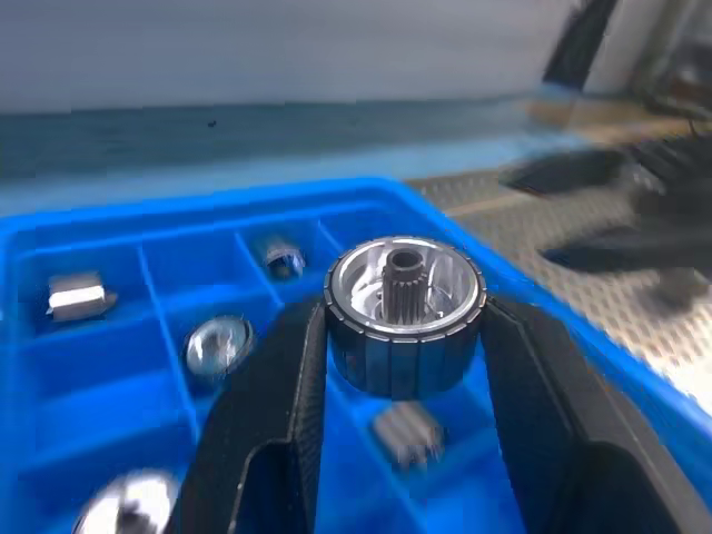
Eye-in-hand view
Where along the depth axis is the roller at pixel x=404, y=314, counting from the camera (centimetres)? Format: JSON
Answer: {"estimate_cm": 9.8}
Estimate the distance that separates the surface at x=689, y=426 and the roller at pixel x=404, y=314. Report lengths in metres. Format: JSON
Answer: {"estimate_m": 0.141}
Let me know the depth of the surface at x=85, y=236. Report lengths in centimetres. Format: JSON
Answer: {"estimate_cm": 21.7}
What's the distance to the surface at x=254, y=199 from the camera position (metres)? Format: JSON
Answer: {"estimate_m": 0.255}
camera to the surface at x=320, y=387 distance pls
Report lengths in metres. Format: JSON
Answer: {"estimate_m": 0.081}
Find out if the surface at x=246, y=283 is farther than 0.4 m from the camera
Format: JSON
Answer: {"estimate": false}
